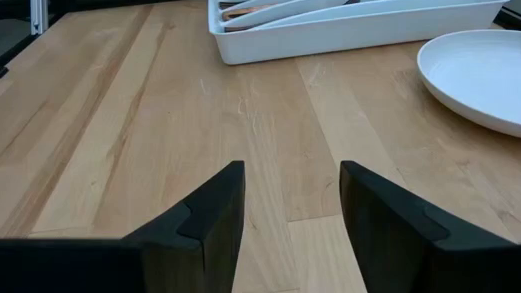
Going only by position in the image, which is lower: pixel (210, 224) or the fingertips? In the image, pixel (210, 224) appears lower than the fingertips.
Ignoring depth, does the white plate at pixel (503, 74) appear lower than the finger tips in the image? No.
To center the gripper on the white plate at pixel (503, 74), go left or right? It's right for the white plate at pixel (503, 74).
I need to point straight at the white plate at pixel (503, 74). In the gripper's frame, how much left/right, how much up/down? You'd move 244mm to the right and 22mm down.
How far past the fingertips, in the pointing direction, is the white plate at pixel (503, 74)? 239mm.
